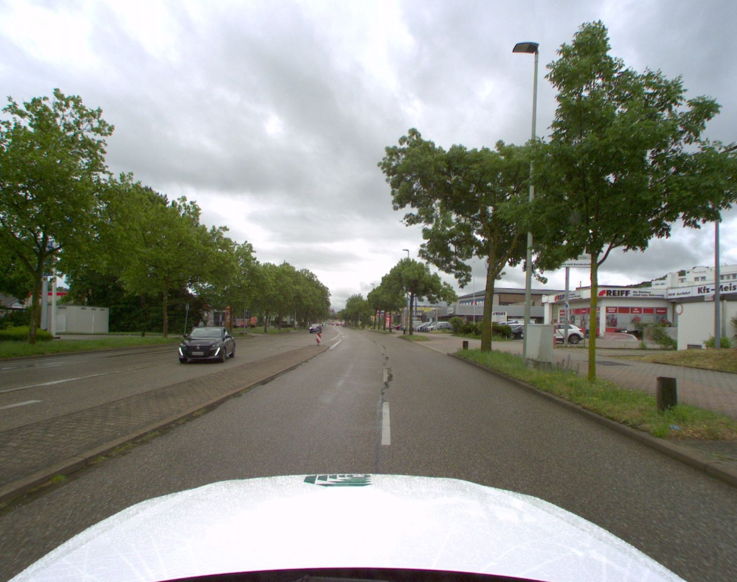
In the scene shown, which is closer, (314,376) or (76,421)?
(76,421)

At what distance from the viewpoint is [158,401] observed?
6965 millimetres

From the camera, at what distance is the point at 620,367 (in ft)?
46.0

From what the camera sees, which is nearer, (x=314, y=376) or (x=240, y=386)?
(x=240, y=386)

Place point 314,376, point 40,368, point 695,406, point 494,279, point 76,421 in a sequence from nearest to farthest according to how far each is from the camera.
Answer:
point 76,421 → point 695,406 → point 314,376 → point 40,368 → point 494,279

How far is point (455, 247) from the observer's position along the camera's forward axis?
20.2 metres

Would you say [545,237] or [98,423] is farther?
[545,237]

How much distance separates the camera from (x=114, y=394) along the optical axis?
26.1 feet

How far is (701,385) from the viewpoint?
33.2ft

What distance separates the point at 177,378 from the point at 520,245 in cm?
1430

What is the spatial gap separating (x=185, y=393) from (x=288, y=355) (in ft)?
32.3

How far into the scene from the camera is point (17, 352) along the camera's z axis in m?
15.9

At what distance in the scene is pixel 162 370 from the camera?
1228 cm

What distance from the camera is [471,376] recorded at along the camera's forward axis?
12021 millimetres

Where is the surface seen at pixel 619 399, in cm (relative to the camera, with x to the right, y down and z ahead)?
(416, 182, 716)

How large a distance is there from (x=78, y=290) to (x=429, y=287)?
38.4m

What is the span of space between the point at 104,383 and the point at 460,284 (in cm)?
1660

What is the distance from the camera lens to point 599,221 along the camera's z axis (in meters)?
8.96

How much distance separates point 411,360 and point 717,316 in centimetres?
1367

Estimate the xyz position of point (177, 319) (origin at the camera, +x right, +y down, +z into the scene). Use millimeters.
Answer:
(-22081, 3226, 44855)

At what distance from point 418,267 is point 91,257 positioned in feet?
96.7

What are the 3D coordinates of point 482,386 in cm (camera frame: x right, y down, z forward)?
(272, 232, 1006)

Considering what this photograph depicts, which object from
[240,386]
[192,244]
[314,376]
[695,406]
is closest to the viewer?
[695,406]
